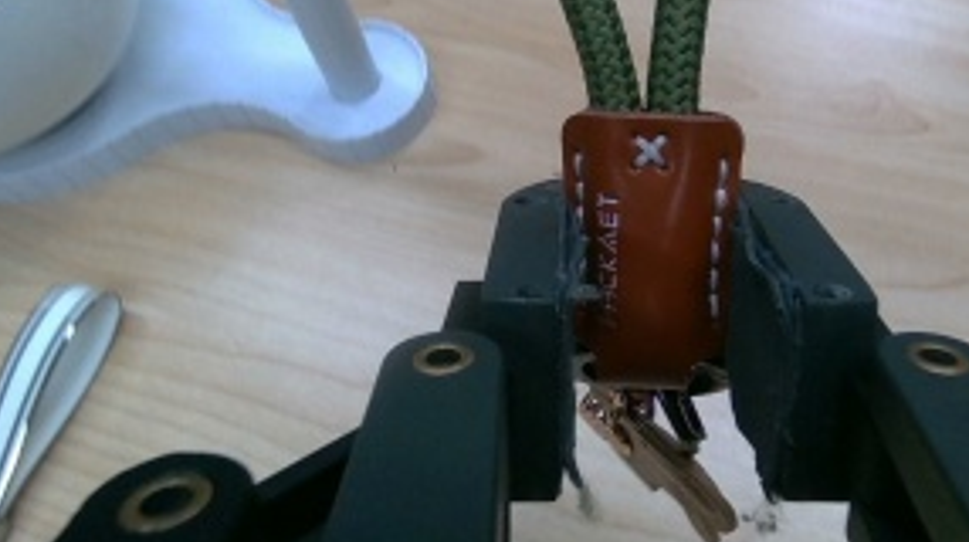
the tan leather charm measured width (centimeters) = 1.7
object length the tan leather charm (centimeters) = 3.4
